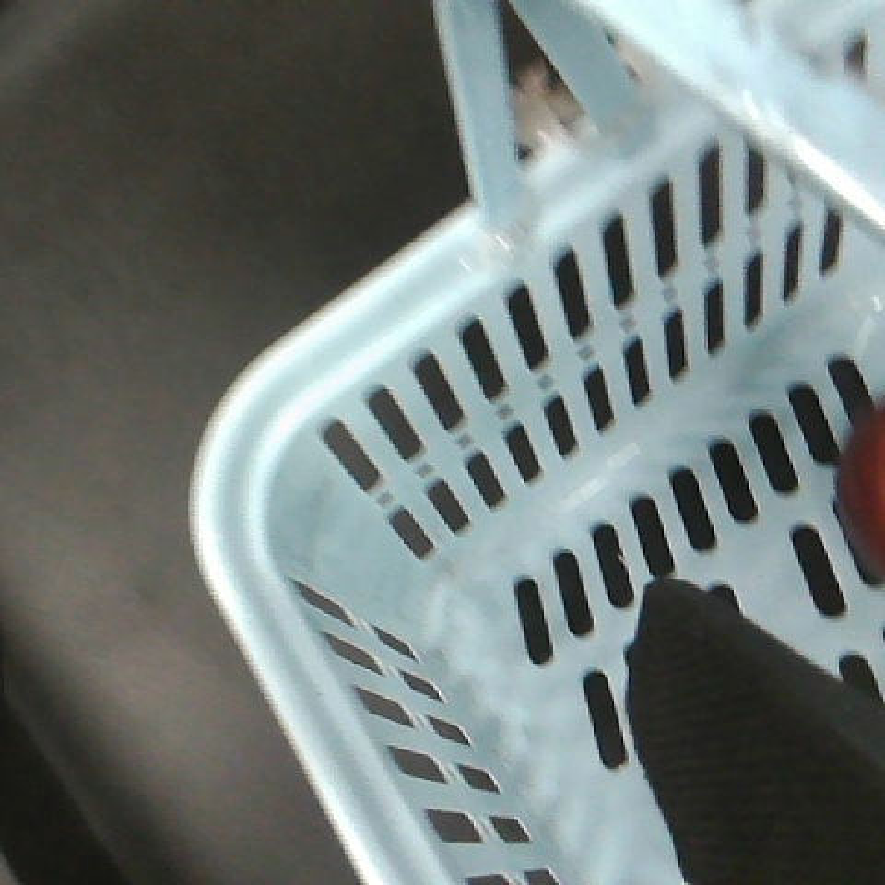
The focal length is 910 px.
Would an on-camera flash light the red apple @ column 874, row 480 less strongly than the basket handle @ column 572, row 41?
Yes.
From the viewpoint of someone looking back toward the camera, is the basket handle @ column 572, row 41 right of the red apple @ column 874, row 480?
Yes.
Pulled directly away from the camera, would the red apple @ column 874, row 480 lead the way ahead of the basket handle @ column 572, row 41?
Yes.
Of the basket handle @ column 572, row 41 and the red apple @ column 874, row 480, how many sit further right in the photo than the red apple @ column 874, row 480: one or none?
None.
